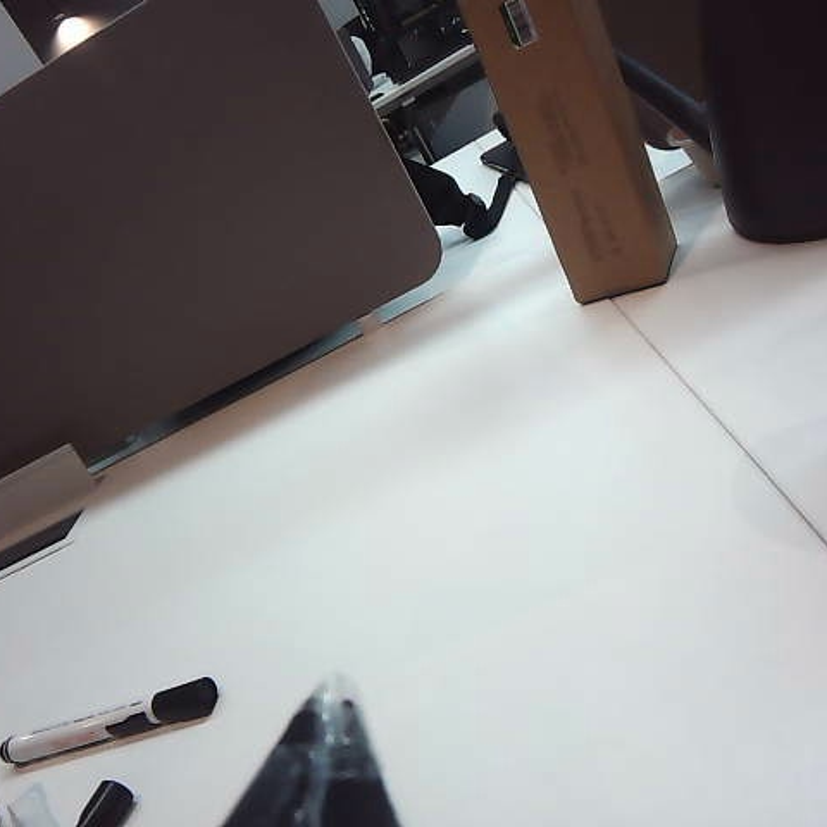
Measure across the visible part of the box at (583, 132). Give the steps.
True size ≈ 8.2 cm
Edges: (522, 156), (633, 113)
Apparent size = √((633 − 522)² + (156 − 113)²) = 119 px
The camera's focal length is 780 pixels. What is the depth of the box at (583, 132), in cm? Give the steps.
Depth = focal length × true size / apparent size = 780 × 8.2 / 119 = 53.7 cm
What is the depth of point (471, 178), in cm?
127.6
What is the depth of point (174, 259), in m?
0.764
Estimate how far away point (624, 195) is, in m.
0.553
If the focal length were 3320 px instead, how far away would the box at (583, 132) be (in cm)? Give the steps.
Depth = focal length × true size / apparent size = 3320 × 8.2 / 119 = 228.8 cm
